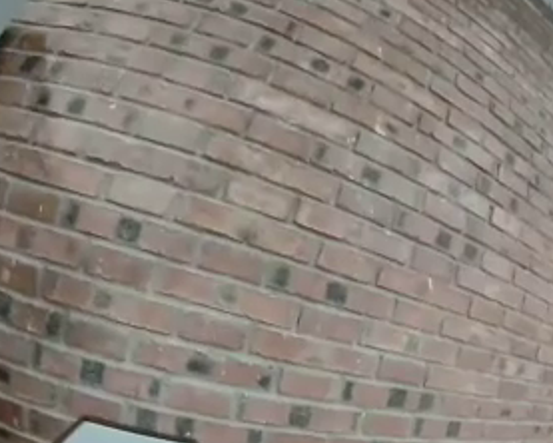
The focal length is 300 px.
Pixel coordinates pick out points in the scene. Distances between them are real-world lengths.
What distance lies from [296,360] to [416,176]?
43.8 centimetres

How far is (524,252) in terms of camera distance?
0.603m

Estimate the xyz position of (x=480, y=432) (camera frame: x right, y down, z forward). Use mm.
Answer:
(464, 497, 485)

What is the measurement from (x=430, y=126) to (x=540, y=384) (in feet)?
2.516

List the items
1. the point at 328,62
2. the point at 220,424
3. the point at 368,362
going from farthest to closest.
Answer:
the point at 328,62
the point at 368,362
the point at 220,424

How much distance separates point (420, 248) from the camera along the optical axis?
563 mm

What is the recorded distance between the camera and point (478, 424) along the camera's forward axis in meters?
0.490

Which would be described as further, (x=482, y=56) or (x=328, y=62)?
(x=482, y=56)

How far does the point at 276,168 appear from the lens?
0.560m

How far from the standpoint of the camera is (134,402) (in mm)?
454

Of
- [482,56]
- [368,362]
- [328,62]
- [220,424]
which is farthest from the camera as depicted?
[482,56]

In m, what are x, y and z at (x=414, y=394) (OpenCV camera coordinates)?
(0.264, 0.347, 0.496)

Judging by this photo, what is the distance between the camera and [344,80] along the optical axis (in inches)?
24.23

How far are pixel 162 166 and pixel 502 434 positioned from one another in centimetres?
96.9

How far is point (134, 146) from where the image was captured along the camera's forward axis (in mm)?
542

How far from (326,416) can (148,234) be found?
437mm

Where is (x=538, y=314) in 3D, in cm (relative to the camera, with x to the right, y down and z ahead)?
(68.5, 21.5, 57.3)

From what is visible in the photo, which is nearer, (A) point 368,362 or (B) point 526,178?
(A) point 368,362

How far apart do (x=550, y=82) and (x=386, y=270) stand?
0.930 metres

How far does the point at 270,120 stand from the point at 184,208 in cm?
21.3

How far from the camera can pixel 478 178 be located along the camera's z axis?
62.1 centimetres

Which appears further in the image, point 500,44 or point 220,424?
point 500,44

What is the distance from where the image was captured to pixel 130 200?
1.718 feet
